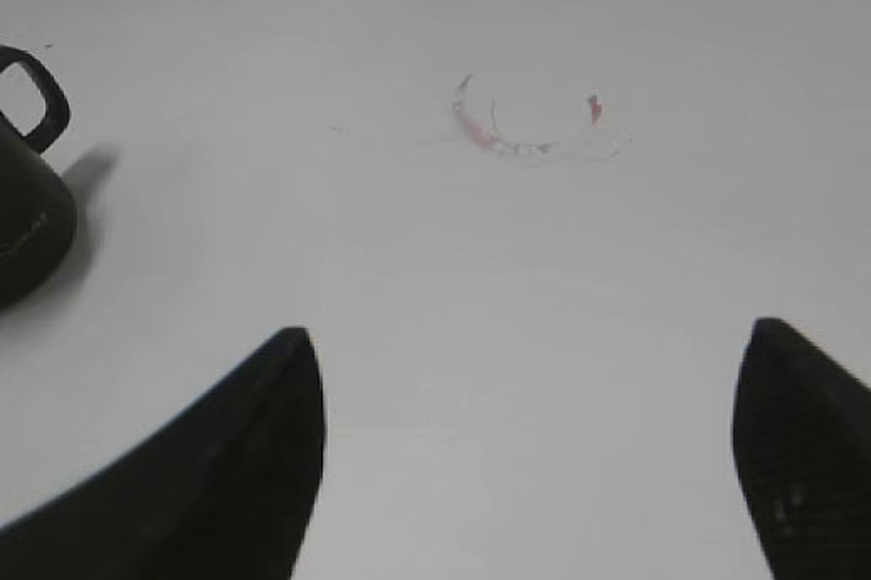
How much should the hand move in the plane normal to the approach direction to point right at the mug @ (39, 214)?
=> left: 21.7 centimeters and down: 7.9 centimeters
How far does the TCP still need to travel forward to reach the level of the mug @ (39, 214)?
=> 24.7 centimeters
